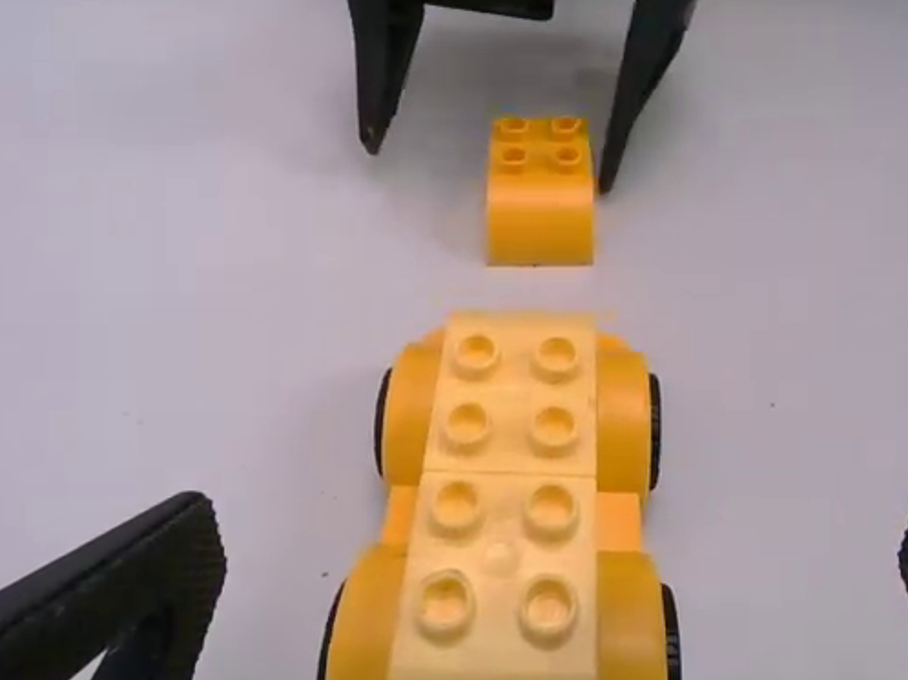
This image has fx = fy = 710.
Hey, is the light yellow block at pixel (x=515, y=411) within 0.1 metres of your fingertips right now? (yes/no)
Yes.
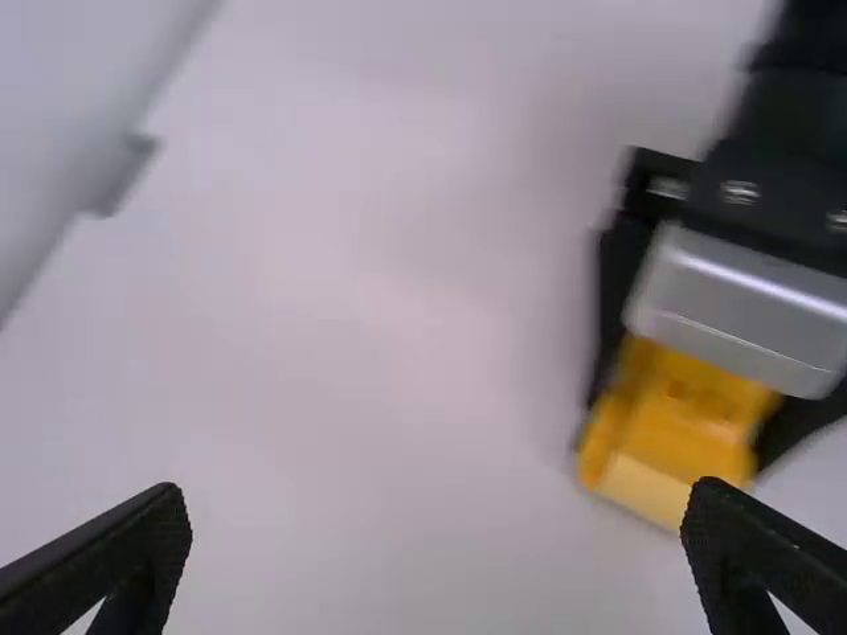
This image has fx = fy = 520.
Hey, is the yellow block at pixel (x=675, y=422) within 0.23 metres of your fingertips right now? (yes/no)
Yes.
